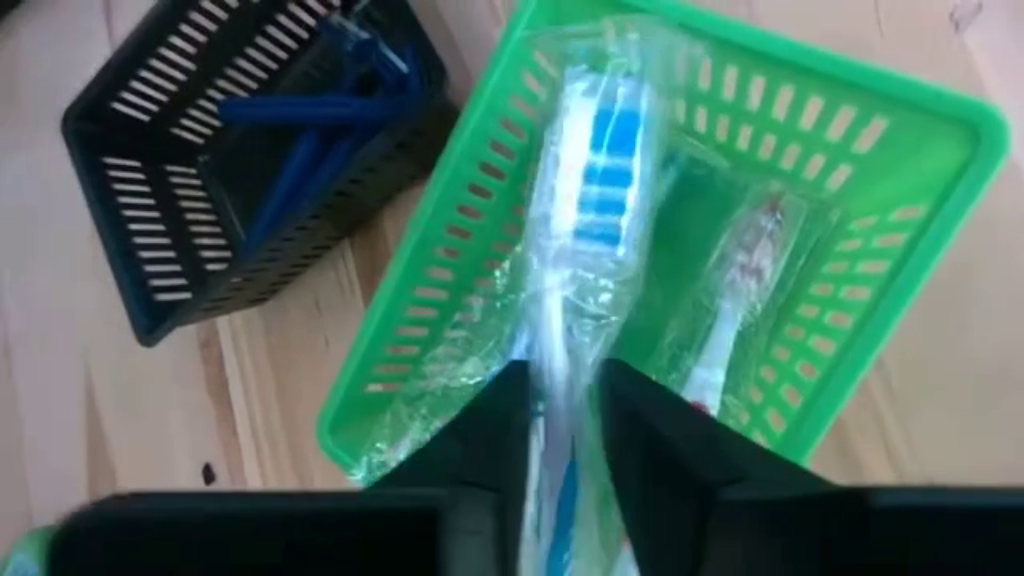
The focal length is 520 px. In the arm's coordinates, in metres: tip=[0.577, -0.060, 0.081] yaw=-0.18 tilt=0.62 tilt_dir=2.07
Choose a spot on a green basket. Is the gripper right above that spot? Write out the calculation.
Green basket: at (896, 191)
Going straight down, the gripper lands at: (647, 365)
Gap right in the picture ≈ 0.067 m
Gap up in the picture ≈ 0.043 m
Picture right, in the arm's axes = (cos(yaw), sin(yaw)) = (cos(-0.18), sin(-0.18)) = (0.984, -0.179)
Picture up, in the arm's axes = (-sin(yaw), cos(yaw)) = (0.179, 0.984)
Move = gap right * picture right + gap up * picture up = 0.067 * (0.984, -0.179) + 0.043 * (0.179, 0.984) = (0.074, 0.030) m
Target = tip + move = (0.577, -0.060) + (0.074, 0.030) = (0.651, -0.030) m
Distance to move = sqrt(0.074^2 + 0.030^2) = 0.080 m
Lined up (within 0.02 m)? 0.080 >= 0.02, so no
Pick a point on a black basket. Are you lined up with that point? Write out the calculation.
Black basket: at (111, 191)
Going straight down, the gripper lands at: (647, 365)
Gap right in the picture ≈ -0.207 m
Gap up in the picture ≈ 0.071 m
Picture right, in the arm's axes = (cos(yaw), sin(yaw)) = (cos(-0.18), sin(-0.18)) = (0.984, -0.179)
Picture up, in the arm's axes = (-sin(yaw), cos(yaw)) = (0.179, 0.984)
Move = gap right * picture right + gap up * picture up = -0.207 * (0.984, -0.179) + 0.071 * (0.179, 0.984) = (-0.191, 0.107) m
Target = tip + move = (0.577, -0.060) + (-0.191, 0.107) = (0.386, 0.047) m
Distance to move = sqrt((-0.191)^2 + 0.107^2) = 0.219 m
Lined up (within 0.02 m)? 0.219 >= 0.02, so no
